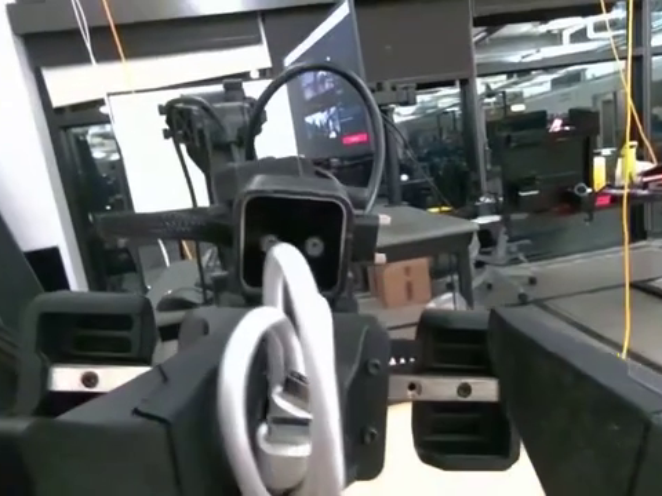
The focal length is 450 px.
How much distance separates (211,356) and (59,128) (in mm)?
3765

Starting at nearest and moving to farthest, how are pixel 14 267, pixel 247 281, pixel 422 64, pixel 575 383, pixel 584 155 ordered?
1. pixel 575 383
2. pixel 247 281
3. pixel 584 155
4. pixel 14 267
5. pixel 422 64

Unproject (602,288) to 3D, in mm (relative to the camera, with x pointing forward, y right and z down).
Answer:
(3060, 1900, 284)

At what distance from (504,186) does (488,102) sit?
163.2 cm

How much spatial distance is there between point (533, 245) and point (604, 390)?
3.76 meters

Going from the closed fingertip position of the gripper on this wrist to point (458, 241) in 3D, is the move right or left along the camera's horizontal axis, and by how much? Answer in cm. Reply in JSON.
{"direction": "right", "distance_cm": 27.0}

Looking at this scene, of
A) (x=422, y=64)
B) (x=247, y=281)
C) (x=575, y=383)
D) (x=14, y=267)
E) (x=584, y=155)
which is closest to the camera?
(x=575, y=383)

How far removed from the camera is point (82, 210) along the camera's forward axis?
10.996ft

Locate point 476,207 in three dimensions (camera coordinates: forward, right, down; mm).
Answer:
(2296, 757, -212)

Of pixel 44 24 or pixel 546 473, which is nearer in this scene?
pixel 546 473

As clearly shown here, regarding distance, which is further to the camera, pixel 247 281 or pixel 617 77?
pixel 617 77

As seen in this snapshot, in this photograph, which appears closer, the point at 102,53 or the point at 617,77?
the point at 102,53

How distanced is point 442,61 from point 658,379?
3.53m

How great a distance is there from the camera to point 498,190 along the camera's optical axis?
2.16m

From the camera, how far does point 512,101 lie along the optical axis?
343.0 cm

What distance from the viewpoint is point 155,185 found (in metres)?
2.87

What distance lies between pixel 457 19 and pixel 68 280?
338.0 centimetres

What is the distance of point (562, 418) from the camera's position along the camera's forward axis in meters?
0.07

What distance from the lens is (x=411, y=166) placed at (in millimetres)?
3363

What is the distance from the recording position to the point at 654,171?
2357 mm

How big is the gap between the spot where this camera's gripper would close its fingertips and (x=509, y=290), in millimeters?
3333

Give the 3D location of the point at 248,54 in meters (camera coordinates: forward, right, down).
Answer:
(2.990, -0.548, -1.301)

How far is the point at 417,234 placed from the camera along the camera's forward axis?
3.223ft

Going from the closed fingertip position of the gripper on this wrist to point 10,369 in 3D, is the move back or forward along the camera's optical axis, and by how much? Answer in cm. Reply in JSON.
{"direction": "forward", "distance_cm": 42.4}

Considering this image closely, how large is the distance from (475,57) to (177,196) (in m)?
2.36

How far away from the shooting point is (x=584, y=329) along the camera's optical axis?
8.274ft

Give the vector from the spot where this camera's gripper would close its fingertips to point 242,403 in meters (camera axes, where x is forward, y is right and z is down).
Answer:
(-0.029, -0.029, 0.010)
